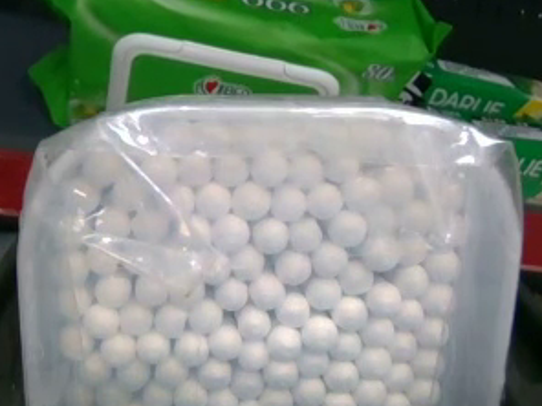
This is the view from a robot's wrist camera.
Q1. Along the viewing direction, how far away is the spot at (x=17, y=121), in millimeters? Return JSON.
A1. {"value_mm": 349}

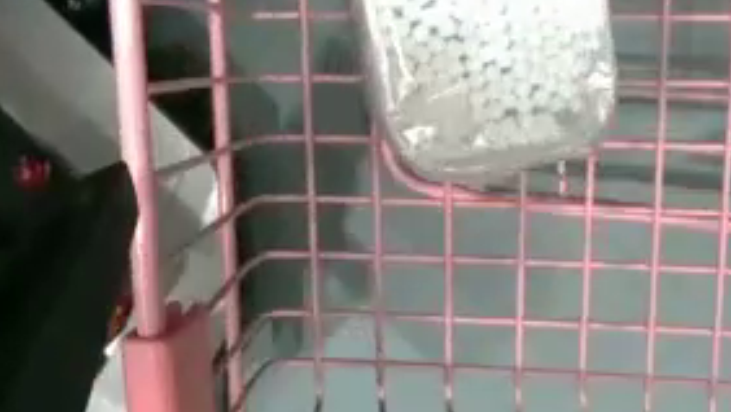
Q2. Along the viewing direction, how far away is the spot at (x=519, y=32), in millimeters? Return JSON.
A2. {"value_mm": 229}

